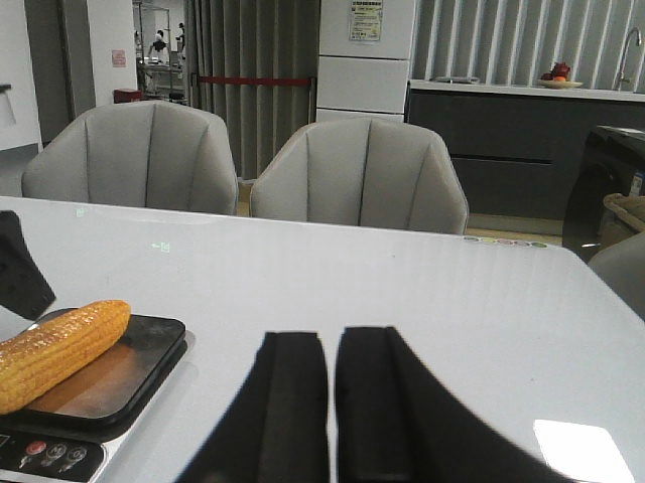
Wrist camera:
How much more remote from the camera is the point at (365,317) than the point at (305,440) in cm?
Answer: 50.3 centimetres
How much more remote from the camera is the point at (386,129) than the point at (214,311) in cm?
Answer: 60.1 centimetres
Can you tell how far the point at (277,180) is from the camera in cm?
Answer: 113.1 centimetres
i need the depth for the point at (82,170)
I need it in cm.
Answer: 118.1 centimetres
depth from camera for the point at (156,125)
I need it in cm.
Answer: 122.3 centimetres
